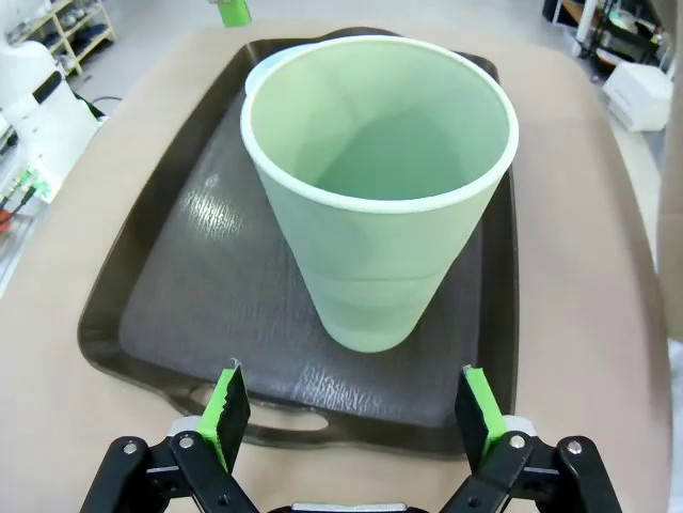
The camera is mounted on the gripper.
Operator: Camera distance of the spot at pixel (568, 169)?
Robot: Estimated at 30.4 cm.
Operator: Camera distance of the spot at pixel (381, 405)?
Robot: Estimated at 21.7 cm.
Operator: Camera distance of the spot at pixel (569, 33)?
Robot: Estimated at 209.8 cm.
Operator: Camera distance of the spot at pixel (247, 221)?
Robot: Estimated at 28.6 cm.
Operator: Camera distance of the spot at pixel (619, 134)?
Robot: Estimated at 153.8 cm.
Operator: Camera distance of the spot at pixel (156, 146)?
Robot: Estimated at 34.6 cm.
